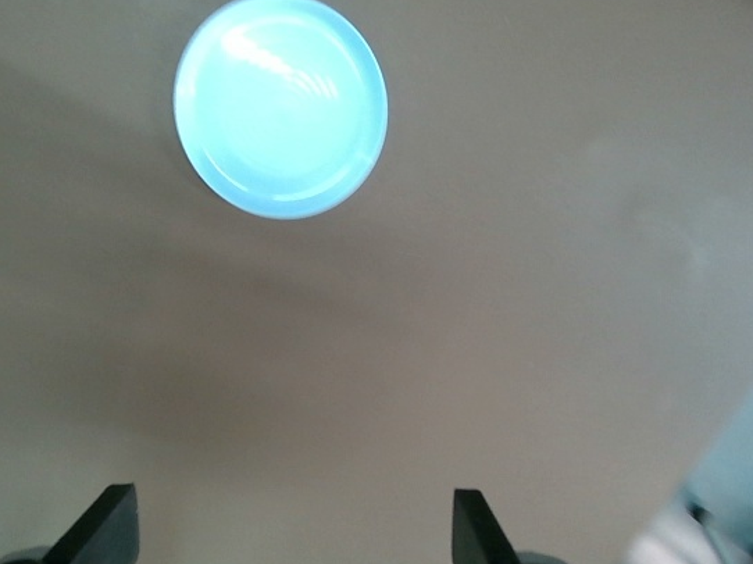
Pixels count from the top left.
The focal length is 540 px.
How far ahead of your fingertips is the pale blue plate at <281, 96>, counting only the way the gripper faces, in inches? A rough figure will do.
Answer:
13 in
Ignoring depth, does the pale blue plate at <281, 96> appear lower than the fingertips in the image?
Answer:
no
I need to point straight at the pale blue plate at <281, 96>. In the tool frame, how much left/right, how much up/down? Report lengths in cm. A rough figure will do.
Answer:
left by 3 cm, up by 21 cm
